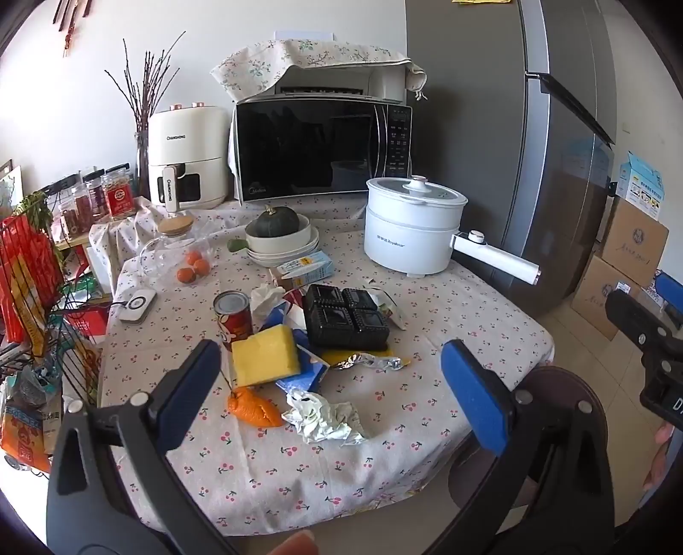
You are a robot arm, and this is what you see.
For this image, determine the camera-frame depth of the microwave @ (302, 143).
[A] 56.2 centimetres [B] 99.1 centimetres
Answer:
A
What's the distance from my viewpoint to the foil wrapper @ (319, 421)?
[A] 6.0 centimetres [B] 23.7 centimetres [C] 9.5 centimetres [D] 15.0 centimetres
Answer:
B
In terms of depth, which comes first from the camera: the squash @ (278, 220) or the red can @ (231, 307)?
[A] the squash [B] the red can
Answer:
B
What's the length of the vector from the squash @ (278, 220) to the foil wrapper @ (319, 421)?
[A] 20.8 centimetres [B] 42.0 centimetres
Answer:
B
